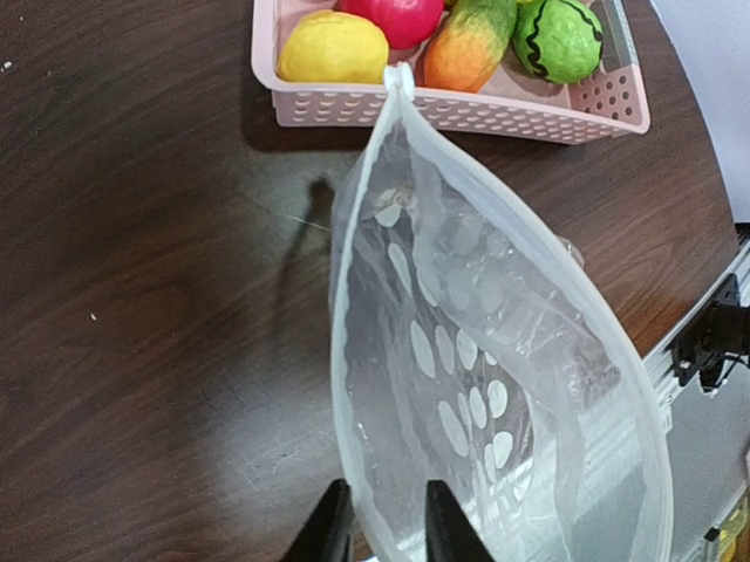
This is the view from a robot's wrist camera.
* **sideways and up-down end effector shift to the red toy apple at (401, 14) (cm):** right by 1 and up by 17
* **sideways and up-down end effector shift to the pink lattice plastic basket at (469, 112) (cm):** right by 5 and up by 10
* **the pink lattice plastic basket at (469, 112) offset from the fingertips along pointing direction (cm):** 20
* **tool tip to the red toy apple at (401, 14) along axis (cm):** 21
